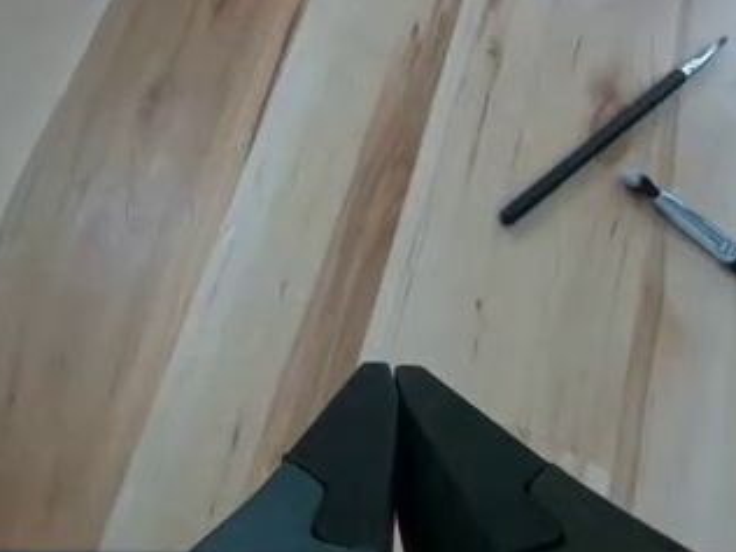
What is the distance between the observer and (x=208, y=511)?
160 millimetres

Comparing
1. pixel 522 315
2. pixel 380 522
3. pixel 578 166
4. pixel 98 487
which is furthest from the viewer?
pixel 578 166

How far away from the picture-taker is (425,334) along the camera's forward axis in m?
0.198

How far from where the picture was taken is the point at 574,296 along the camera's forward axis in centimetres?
22.7

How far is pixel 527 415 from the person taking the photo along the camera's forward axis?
20.9 centimetres

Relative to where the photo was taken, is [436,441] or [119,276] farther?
[119,276]

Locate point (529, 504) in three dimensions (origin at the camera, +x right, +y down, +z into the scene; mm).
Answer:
(14, 20, 67)

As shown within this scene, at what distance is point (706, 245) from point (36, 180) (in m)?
0.212

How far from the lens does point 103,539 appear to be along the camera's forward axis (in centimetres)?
14.8

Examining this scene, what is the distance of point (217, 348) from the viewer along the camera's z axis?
16.9 cm

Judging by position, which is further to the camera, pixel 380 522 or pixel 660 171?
pixel 660 171

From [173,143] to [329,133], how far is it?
0.042 m

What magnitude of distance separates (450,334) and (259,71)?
84 millimetres

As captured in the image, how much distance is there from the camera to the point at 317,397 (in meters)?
0.179

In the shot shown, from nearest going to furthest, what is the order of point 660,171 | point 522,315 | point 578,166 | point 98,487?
point 98,487 → point 522,315 → point 578,166 → point 660,171

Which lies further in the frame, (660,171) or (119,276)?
(660,171)

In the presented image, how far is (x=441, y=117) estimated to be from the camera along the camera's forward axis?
0.709 feet

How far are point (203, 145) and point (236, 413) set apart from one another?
0.063m

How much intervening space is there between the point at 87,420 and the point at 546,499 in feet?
0.364

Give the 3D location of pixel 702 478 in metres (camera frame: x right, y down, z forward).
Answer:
(0.103, 0.063, 0.238)

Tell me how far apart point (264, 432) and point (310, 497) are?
106mm

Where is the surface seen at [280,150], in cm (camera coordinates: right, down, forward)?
(-2.2, -3.1, 18.7)

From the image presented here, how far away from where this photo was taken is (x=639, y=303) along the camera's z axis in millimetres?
241
